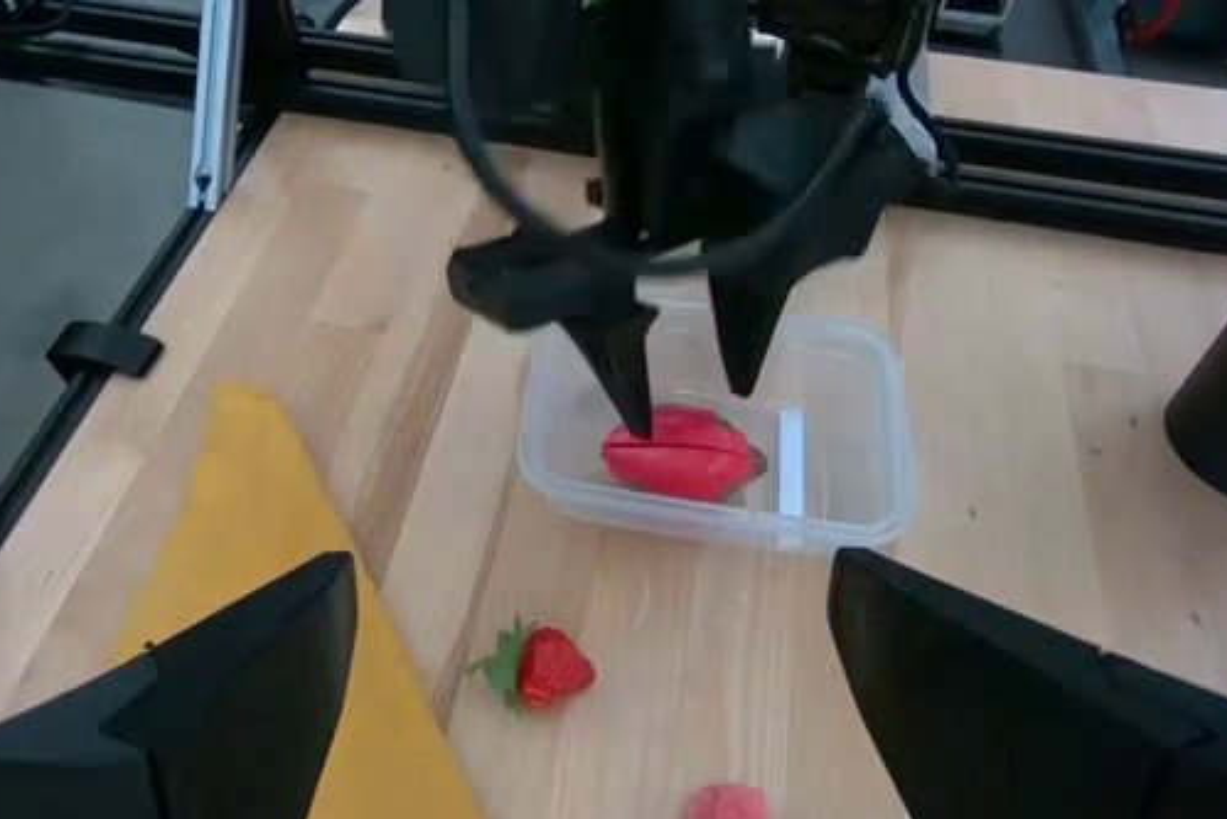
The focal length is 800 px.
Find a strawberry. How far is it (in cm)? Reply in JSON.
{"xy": [537, 667], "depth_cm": 31.9}
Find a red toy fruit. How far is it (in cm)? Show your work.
Position in the image: (699, 458)
Opposite edges: (607, 438), (767, 465)
Size in the image = √((767 − 607)² + (465 − 438)²) = 162 px
Real size ≈ 7.5 cm
Depth = focal length × real size / size in the image = 800 × 7.5 / 162 = 37.0 cm
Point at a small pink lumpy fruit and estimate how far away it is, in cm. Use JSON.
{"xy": [726, 807], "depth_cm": 30.5}
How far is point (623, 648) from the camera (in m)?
0.351
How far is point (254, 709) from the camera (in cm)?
7.4
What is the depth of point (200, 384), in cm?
43.0
